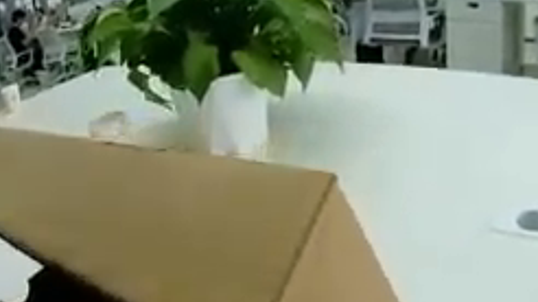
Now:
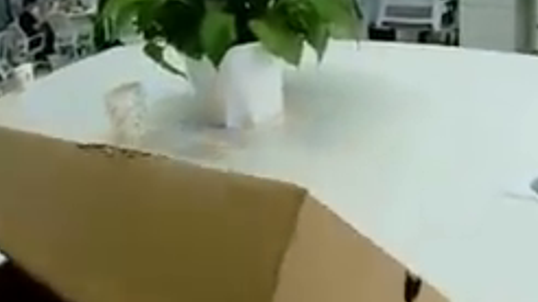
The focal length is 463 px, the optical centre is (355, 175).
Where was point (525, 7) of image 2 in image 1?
[513, 22]
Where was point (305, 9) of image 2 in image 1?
[289, 38]
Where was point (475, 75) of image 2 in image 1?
[461, 99]
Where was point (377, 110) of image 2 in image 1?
[362, 139]
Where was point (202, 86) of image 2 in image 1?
[186, 117]
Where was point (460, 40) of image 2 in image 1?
[447, 57]
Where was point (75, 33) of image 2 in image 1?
[63, 50]
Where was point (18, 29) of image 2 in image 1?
[7, 44]
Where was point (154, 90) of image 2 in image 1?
[138, 119]
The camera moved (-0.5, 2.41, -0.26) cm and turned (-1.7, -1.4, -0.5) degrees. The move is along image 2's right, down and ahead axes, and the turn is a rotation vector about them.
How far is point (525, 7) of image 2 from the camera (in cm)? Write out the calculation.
Match in image 1: (513, 22)
Lens distortion: too large to triangulate
Depth: about 293.9 cm
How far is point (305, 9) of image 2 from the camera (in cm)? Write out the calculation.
Match in image 1: (289, 38)
Lens distortion: too large to triangulate
Depth: about 62.2 cm
